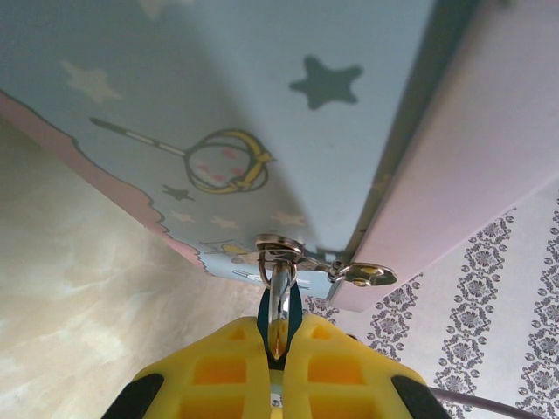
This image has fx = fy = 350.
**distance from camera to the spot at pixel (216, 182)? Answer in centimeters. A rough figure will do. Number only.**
7

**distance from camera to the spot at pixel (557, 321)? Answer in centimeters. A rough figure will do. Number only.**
61

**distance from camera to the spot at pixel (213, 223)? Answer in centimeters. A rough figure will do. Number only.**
9

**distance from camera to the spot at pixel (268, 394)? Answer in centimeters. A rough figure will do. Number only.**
6

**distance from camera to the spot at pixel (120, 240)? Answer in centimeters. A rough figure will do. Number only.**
12

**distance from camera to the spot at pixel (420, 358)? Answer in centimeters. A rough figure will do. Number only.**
63

